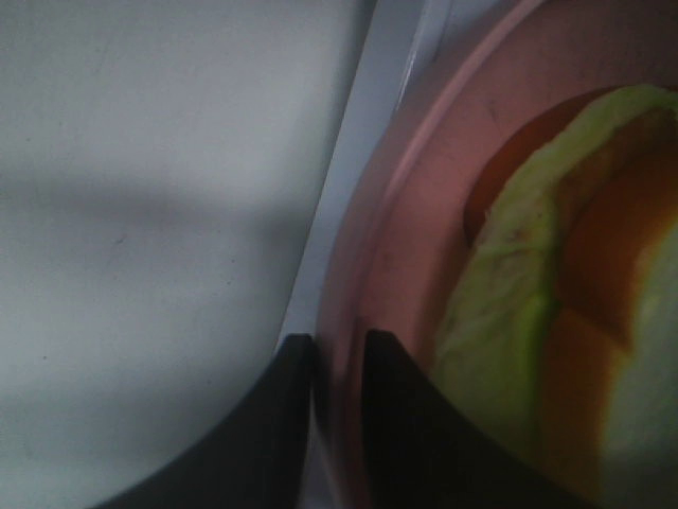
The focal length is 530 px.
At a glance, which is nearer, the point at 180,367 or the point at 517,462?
the point at 517,462

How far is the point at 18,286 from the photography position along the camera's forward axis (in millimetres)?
163

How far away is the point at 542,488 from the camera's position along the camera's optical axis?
63 millimetres

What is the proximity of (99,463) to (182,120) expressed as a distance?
123 millimetres

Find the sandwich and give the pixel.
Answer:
(530,317)

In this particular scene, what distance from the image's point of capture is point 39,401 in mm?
173

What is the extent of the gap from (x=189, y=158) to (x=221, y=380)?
8.4 centimetres

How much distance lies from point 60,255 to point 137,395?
57mm

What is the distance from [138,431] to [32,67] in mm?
125

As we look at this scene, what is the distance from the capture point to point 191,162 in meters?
0.177

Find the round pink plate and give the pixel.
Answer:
(424,203)

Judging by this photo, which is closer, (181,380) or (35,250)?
(35,250)

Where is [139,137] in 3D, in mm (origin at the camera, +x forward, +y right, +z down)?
(169, -63, -30)

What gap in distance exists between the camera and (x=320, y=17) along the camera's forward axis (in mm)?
184

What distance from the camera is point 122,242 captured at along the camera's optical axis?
0.174 metres

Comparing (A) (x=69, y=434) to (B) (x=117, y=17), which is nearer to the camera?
(B) (x=117, y=17)

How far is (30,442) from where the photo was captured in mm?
175

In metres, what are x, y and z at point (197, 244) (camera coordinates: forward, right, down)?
(0.185, -0.049, 0.004)

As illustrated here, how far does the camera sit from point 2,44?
0.148 meters
